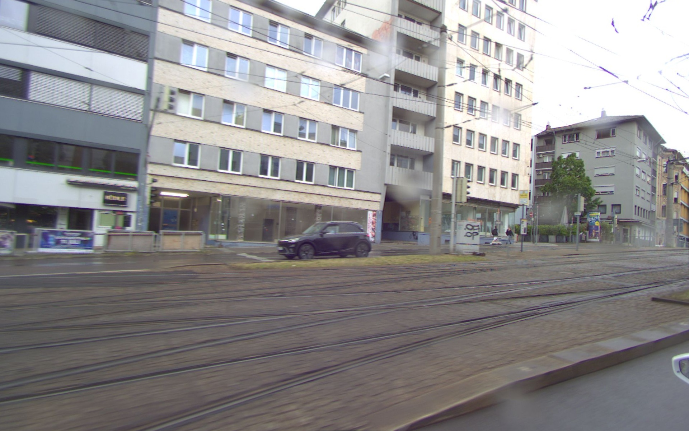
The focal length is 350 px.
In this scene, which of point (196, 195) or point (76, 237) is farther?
point (196, 195)

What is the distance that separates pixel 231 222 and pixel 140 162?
28.9 feet

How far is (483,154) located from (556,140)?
34.3 m

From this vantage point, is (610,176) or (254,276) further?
(610,176)

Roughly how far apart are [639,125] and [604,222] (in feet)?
57.2

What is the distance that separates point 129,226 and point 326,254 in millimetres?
9690

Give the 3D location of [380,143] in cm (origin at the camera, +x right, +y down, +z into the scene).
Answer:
(254, -538, 2656)

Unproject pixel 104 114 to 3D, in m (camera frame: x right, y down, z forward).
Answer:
(-12.44, -5.09, 18.09)

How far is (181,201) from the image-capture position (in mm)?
29796

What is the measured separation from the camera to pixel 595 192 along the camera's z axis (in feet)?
172

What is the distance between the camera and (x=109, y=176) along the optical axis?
18.2m

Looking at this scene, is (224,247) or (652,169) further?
(652,169)

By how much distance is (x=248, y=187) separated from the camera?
854 inches

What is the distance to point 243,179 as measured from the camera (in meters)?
21.5

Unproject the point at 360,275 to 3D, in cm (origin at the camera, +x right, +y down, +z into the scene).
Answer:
(34, 140, 894)

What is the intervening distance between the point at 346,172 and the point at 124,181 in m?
13.6

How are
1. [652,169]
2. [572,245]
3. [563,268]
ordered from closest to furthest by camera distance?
[563,268]
[572,245]
[652,169]

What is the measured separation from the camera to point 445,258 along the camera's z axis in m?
13.2

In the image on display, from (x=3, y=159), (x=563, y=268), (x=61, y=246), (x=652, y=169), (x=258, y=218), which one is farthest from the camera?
(x=652, y=169)

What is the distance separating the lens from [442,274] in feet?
30.6

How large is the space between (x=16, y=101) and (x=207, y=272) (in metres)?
15.2

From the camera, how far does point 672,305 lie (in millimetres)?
5879

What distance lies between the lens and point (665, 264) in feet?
39.9
